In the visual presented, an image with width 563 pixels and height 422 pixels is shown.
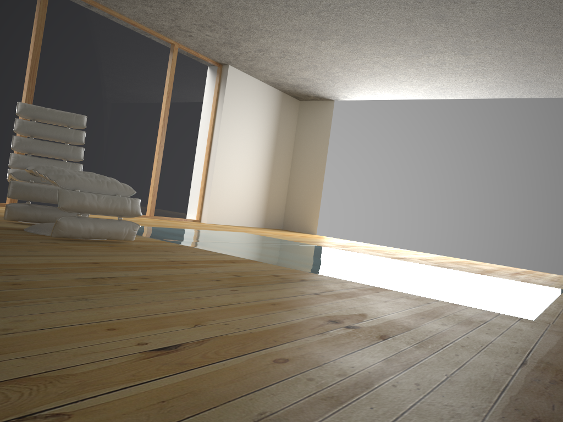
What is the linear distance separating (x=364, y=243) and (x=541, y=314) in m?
5.38

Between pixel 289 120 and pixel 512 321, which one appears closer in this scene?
pixel 512 321

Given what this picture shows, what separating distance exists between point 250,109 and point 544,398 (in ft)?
23.6

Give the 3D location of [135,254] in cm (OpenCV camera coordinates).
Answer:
(-81, 32, 270)

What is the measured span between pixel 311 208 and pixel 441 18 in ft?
15.1

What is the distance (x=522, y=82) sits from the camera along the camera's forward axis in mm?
6408

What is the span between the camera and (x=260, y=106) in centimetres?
822

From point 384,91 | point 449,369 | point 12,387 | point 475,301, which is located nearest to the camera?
point 12,387

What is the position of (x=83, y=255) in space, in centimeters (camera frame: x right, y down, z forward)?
(-98, 29, 242)

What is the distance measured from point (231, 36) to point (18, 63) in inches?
96.9

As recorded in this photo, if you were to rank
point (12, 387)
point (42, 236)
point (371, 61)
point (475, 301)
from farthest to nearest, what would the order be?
point (371, 61)
point (42, 236)
point (475, 301)
point (12, 387)

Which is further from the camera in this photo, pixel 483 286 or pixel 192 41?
pixel 192 41

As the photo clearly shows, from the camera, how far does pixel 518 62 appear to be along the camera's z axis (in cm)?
572

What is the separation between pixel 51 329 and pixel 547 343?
5.51 feet

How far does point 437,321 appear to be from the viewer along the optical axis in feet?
6.41

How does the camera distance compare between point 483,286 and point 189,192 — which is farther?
point 189,192

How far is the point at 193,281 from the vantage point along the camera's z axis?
211cm

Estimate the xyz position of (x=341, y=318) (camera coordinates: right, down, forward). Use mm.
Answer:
(213, 437, 1737)

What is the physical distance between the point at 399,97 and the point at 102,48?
182 inches

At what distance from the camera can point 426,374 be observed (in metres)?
1.21

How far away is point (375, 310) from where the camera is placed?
1.99m

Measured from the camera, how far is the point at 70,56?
5469 millimetres

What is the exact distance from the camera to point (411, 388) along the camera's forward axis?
3.58ft
